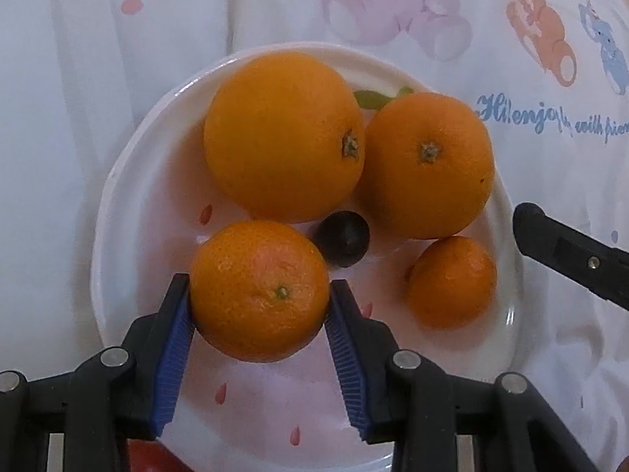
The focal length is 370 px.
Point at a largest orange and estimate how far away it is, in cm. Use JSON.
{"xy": [282, 136], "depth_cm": 11.4}
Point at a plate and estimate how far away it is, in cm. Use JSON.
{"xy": [136, 181], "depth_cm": 12.8}
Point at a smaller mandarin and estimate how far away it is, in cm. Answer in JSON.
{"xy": [452, 282], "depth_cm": 13.4}
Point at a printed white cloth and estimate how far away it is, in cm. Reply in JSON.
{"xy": [15, 78], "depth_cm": 12.9}
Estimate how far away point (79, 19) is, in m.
0.14
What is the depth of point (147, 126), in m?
0.13
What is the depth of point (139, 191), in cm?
12.9
